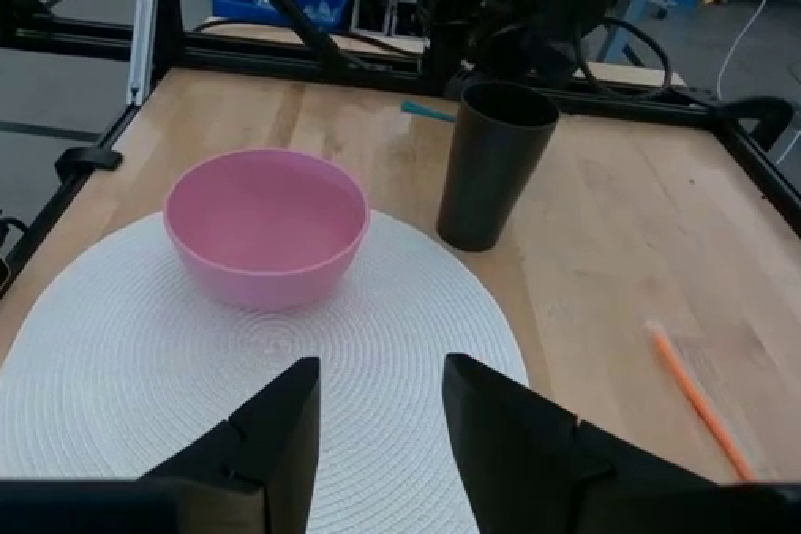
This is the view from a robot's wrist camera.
**State whether the fingertips appear to the right or left of the pink bowl near (267, 214) in the image.
[A] right
[B] left**
A

**From the gripper, is the black cup toward the left or right edge of the image?
[A] right
[B] left**
A

**Would going 25 cm forward leave the gripper's fingertips short of the pink bowl near (267, 214)?
[A] Yes
[B] No**
A

**After a forward step of 17 cm, would the gripper's fingertips sit short of the black cup?
[A] No
[B] Yes**
B

